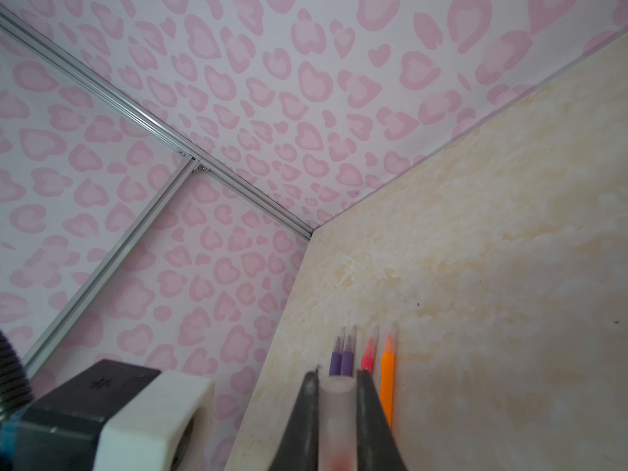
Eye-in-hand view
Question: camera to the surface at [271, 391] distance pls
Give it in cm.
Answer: It's roughly 54.9 cm from the lens.

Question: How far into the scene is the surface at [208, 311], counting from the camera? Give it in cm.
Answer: The depth is 70.6 cm.

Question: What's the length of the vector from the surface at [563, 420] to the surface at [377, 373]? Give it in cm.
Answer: Around 19.4 cm, point to point.

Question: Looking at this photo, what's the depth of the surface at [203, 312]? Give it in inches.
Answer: The surface at [203, 312] sits about 27.5 in away.

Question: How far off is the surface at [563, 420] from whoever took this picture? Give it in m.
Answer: Depth: 0.174 m.

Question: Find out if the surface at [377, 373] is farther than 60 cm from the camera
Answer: no

